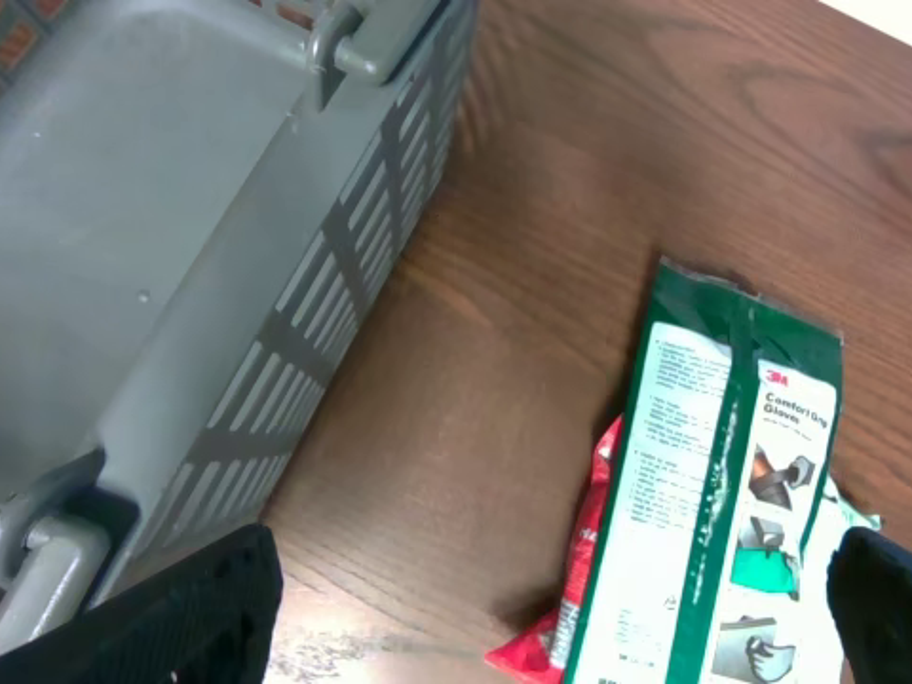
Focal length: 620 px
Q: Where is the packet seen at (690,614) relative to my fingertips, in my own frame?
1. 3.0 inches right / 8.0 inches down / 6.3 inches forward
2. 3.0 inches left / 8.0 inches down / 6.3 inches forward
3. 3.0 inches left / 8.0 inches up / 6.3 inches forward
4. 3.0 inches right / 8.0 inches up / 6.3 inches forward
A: 1
